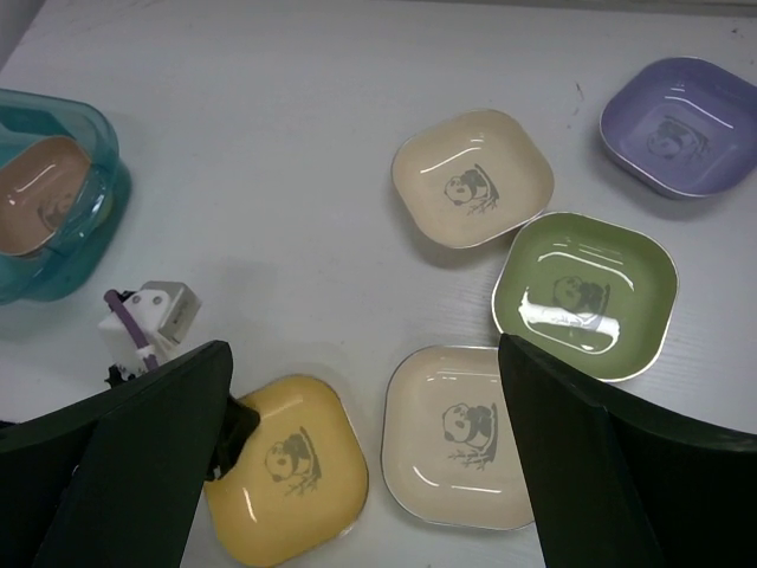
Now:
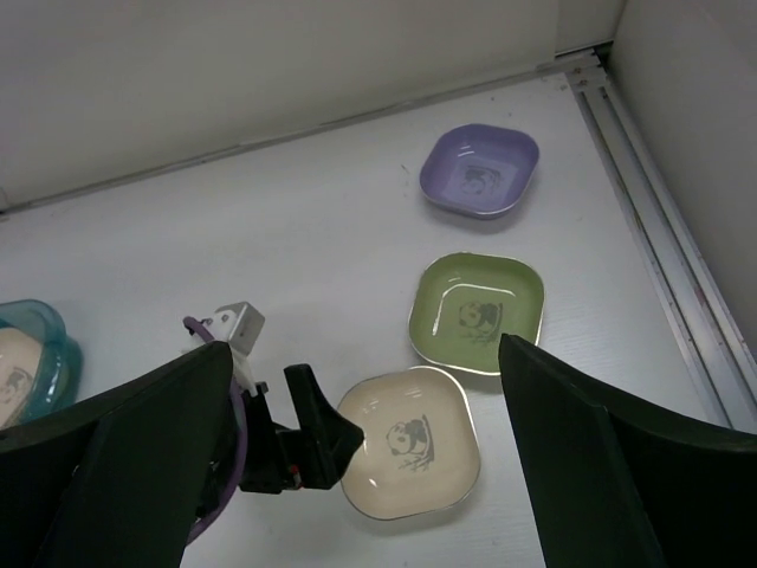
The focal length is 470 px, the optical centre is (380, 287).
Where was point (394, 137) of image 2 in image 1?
[579, 43]
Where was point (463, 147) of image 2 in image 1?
[674, 88]
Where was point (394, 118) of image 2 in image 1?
[587, 17]
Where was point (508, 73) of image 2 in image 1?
out of view
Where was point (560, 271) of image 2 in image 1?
[740, 302]
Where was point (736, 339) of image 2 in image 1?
out of view
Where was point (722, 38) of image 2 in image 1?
out of view
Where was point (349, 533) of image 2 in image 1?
[371, 507]
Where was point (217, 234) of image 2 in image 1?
[318, 95]
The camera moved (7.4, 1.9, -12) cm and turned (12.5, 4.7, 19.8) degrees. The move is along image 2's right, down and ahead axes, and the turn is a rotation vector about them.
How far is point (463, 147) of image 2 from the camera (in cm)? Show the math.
In image 1: (674, 88)
Lens distortion: small
Without the rotation = (674, 88) rotated by (-12.5, -4.7, -19.8) degrees = (546, 134)
Disparity in x = 546 - 463 = 83 px
Pixels from centre = 546 - 380 = 166 px
Depth = (focal length · move right - pixels from centre · move ahead) / disparity = (470 · 7.4 - 166 · (-12)) / 83 = (3478 - (-1992)) / 83 = 5470 / 83 = 65.9 cm
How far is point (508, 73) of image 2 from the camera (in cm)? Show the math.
In image 1: out of view, so can't triangulate
Depth ≈ 73.5 cm
